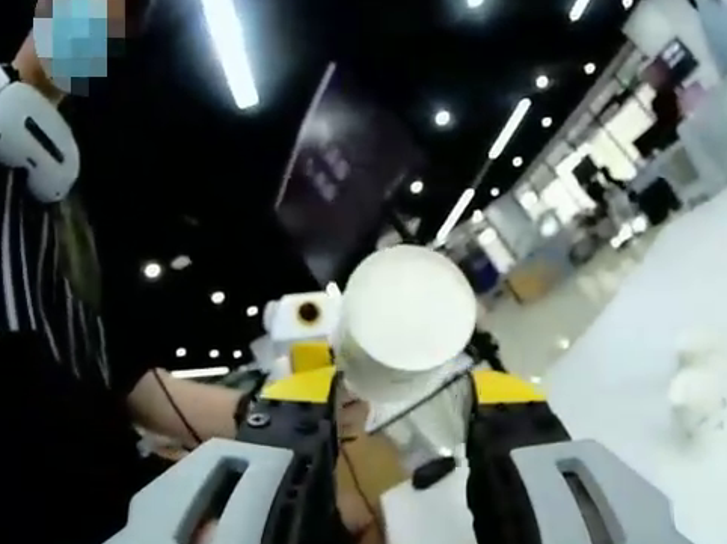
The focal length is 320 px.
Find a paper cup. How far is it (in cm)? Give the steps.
Position in the image: (407, 317)
Edge pixels: (350, 281), (445, 364)
Size in the image = sqrt((445 - 350)**2 + (364 - 281)**2) = 126 px
True size ~ 4.9 cm
Depth = focal length * true size / size in the image = 320 * 4.9 / 126 = 12.4 cm
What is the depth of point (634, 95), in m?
3.897
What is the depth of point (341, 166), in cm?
75.3
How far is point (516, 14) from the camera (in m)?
2.721
